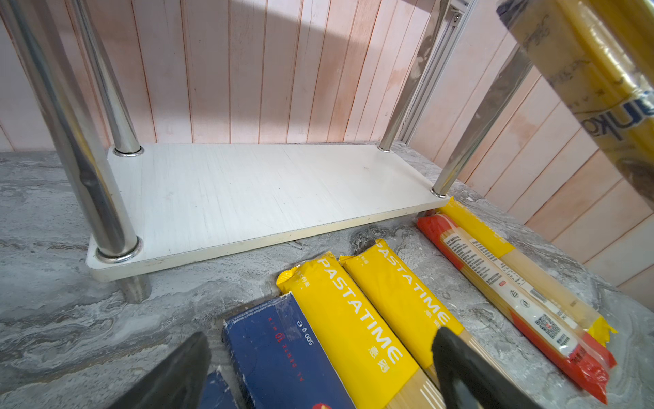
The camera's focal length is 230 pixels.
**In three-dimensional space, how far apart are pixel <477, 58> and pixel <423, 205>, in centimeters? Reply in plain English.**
Straight-line distance, pixel <477, 58> to pixel <423, 205>: 55.3 cm.

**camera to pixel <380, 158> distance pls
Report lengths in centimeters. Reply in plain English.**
Seen from the camera, pixel <380, 158> lies at a depth of 48.1 cm.

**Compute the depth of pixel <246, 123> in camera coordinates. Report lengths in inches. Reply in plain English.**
The z-distance from the camera to pixel <246, 123> is 21.1 in.

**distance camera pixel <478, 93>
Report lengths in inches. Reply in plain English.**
From the lens, pixel <478, 93> is about 26.2 in away.

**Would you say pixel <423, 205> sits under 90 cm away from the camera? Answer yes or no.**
Yes.

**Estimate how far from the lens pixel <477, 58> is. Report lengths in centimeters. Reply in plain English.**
Pixel <477, 58> lies at roughly 65.7 cm from the camera.

